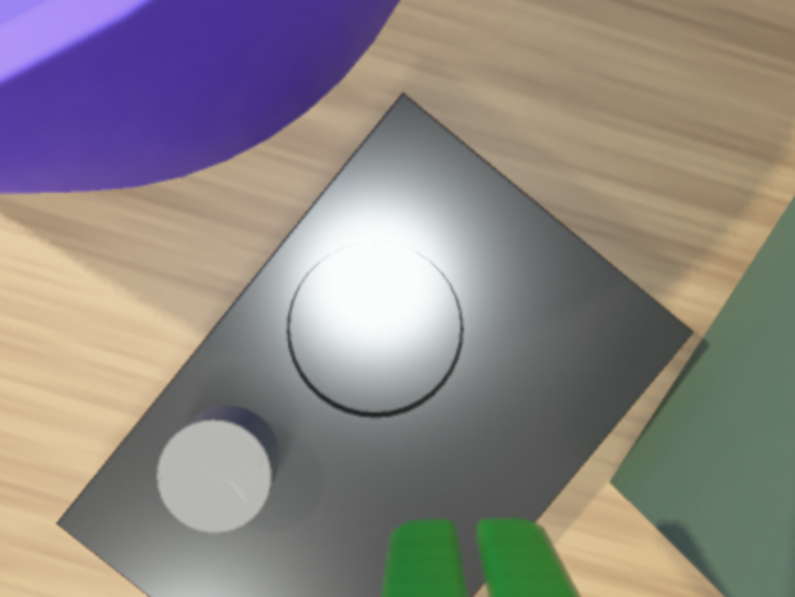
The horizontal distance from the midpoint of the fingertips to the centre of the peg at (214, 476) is 39 mm.
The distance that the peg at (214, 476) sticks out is 16 mm.
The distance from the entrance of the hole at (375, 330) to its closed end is 7 mm.
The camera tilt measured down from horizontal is 87°.
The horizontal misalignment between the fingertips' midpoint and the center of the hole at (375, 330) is 17 mm.
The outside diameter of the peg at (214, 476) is 20 mm.
